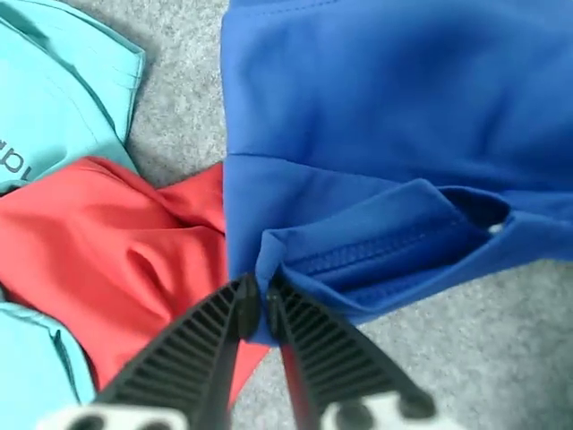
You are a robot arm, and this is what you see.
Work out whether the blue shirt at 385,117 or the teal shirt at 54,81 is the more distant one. The teal shirt
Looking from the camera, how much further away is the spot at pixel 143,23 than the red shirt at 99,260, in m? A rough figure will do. 0.04 m
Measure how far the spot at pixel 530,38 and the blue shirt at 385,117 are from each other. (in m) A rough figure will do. 0.06 m
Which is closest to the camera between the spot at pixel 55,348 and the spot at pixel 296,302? The spot at pixel 296,302
